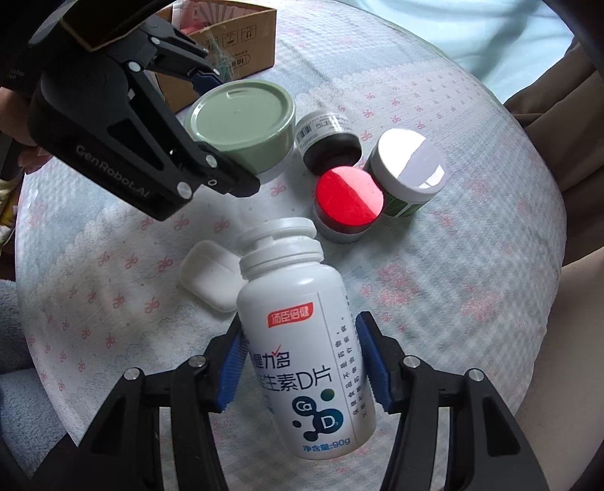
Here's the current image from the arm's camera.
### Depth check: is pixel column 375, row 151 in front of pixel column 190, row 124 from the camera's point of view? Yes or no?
no

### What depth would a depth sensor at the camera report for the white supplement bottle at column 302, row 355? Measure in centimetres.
The white supplement bottle at column 302, row 355 sits about 7.8 cm away.

